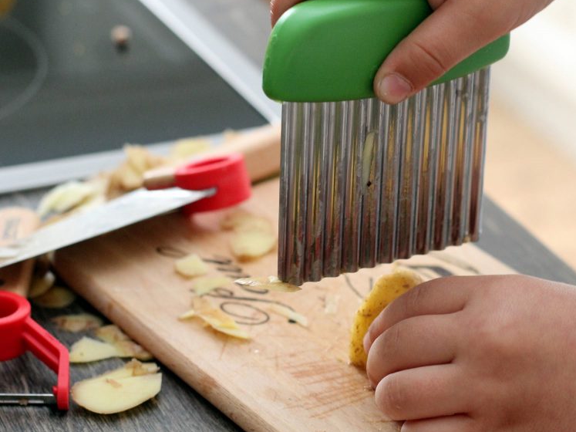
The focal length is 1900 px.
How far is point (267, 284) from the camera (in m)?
0.611
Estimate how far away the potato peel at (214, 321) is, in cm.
64.6
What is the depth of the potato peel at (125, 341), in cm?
64.3
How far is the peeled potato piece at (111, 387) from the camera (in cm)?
61.0
